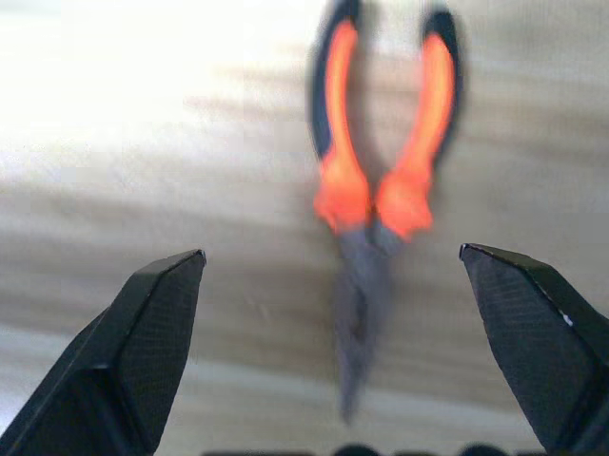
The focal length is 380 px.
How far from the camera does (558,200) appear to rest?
0.158 meters

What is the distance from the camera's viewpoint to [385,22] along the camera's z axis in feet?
0.502

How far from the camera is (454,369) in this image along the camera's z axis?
0.166m

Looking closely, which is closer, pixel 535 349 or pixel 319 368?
pixel 535 349

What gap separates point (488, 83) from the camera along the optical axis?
15.3 centimetres

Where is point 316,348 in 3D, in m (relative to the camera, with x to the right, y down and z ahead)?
(0.008, 0.054, 0.167)

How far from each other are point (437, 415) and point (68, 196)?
0.191 meters

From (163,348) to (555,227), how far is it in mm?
162

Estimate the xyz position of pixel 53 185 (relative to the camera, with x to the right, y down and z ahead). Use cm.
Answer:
(-10.9, -1.9, 16.5)

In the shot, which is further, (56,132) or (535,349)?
(56,132)

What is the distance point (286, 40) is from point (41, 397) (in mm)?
148

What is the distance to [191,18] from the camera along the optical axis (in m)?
0.157

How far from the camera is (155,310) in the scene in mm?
73

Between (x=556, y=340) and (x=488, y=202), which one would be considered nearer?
(x=556, y=340)

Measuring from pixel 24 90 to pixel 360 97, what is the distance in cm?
14.6

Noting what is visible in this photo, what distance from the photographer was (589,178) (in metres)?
0.158

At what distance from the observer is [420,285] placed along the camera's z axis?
0.161m

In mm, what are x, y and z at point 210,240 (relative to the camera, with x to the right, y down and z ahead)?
(-39, 6, 164)

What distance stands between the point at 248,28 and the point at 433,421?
7.47 inches

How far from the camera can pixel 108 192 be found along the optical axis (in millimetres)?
164
